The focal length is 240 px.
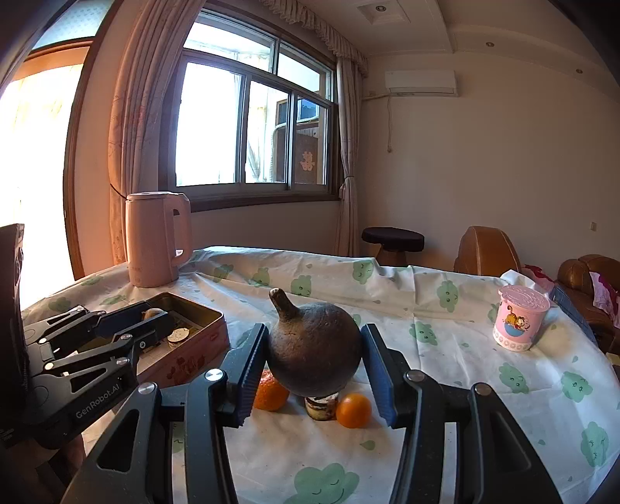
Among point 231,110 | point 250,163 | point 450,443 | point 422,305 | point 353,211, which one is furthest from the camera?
point 353,211

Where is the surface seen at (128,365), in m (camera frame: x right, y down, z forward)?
(-0.097, 0.052, 0.090)

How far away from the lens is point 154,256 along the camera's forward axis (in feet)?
1.495

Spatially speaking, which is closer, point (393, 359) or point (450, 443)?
point (393, 359)

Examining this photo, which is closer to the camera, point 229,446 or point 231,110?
point 229,446

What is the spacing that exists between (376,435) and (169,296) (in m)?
0.363

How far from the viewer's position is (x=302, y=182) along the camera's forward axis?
210.3 centimetres

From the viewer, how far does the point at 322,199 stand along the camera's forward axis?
2.192m

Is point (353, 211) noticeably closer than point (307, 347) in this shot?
No

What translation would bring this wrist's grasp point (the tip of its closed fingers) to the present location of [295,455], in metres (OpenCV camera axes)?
(-0.016, 0.126, 0.029)

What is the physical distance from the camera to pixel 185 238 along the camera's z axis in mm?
479

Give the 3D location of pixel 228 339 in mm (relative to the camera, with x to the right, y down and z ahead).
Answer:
(-116, 99, 302)

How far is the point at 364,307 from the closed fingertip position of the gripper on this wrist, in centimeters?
30.8

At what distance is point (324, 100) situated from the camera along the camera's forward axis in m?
1.955

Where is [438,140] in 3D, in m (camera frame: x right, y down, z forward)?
(1.283, -1.288, 1.926)

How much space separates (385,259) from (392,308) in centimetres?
180.9

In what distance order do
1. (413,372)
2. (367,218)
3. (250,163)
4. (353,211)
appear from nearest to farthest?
1. (413,372)
2. (250,163)
3. (353,211)
4. (367,218)

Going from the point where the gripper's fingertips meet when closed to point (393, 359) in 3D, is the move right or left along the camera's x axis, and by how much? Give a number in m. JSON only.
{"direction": "right", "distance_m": 0.032}

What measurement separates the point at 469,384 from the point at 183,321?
1.407 feet

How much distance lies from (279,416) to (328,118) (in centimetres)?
253.8

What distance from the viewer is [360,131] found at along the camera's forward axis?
2354 millimetres

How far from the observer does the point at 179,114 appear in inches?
40.57

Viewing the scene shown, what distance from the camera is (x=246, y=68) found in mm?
1210

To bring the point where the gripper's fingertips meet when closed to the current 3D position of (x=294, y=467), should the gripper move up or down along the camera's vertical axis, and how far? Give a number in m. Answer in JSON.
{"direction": "down", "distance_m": 0.131}

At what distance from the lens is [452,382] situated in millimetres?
228

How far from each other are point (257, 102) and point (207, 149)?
58.9cm

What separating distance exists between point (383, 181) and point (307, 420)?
257.5 centimetres
